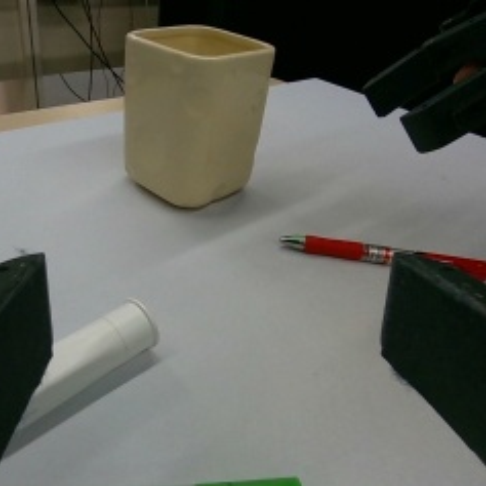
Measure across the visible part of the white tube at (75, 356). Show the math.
True span ≈ 2.3 cm
Edge pixels: (64, 339), (91, 382)
Span in pixels = √((91 - 64)² + (382 - 339)²) = 51 px
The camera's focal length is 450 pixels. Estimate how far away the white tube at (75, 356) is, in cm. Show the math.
Distance from the camera = focal length · true span / span in pixels = 450 · 2.3 / 51 = 20.3 cm
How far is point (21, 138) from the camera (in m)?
0.418
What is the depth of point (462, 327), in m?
0.078
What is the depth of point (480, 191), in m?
0.410
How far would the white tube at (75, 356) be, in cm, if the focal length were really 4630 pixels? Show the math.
Distance from the camera = focal length · true span / span in pixels = 4630 · 2.3 / 51 = 208.8 cm
